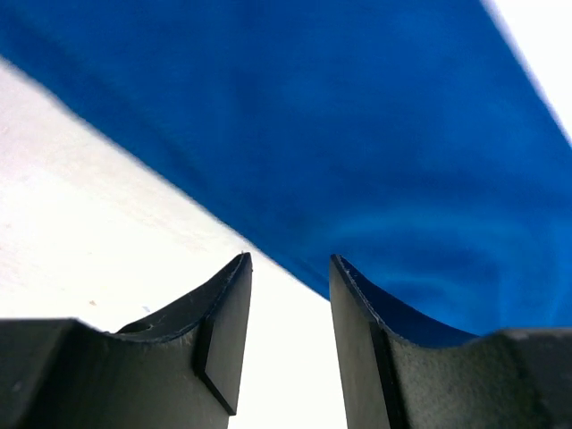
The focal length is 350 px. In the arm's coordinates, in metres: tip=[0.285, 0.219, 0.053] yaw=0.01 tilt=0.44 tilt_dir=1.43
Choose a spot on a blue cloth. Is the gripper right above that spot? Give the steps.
Blue cloth: at (380, 133)
Going straight down, the gripper lands at: (285, 220)
Offset right in the picture: about 0.046 m
Offset up in the picture: about 0.046 m
Picture right, in the arm's axes = (cos(yaw), sin(yaw)) = (cos(0.01), sin(0.01)) = (1.000, 0.010)
Picture up, in the arm's axes = (-sin(yaw), cos(yaw)) = (-0.010, 1.000)
Move = offset right * picture right + offset up * picture up = 0.046 * (1.000, 0.010) + 0.046 * (-0.010, 1.000) = (0.046, 0.046) m
New position = tip + move = (0.285, 0.219) + (0.046, 0.046) = (0.331, 0.265) m
Length of the move = sqrt(0.046^2 + 0.046^2) = 0.065 m
Lined up (within 0.02 m)? 0.065 >= 0.02, so no
